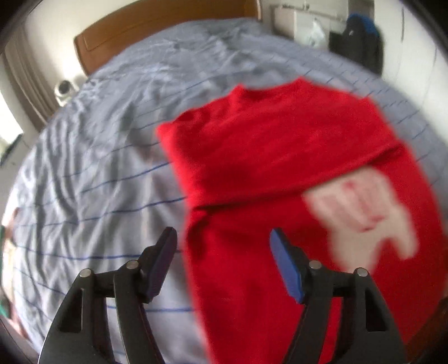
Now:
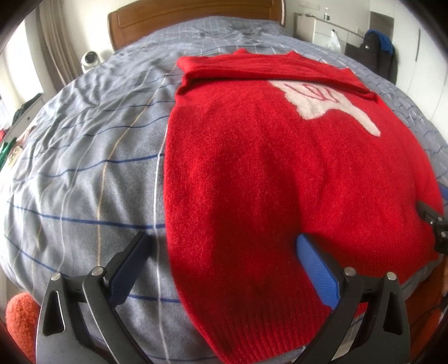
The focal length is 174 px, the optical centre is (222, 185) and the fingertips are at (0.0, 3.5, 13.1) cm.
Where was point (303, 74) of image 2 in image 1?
[339, 158]
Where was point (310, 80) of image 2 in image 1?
[349, 171]
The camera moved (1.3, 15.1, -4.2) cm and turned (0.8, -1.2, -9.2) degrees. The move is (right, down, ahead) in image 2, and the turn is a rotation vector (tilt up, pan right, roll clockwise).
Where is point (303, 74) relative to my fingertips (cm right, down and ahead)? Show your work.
Same point in image 1: (339, 158)
Lens distortion: too large to triangulate
Depth by eye ~ 18.9 cm
Right of the camera ~ 11.5 cm
Down from the camera ~ -15.8 cm
Offset = (right, down, depth) - fingertips = (11.5, -15.8, 18.9) - (0.0, 3.5, 13.1) = (11.5, -19.3, 5.8) cm
Is that point where the fingertips would close? no
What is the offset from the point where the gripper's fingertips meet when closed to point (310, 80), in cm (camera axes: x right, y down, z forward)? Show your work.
Same point in image 1: (349, 171)
Lens distortion: too large to triangulate
Depth by eye ~ 18.3 cm
Right of the camera ~ 12.0 cm
Down from the camera ~ -14.4 cm
Offset = (right, down, depth) - fingertips = (12.0, -14.4, 18.3) - (0.0, 3.5, 13.1) = (12.0, -17.9, 5.2) cm
Is that point where the fingertips would close? no
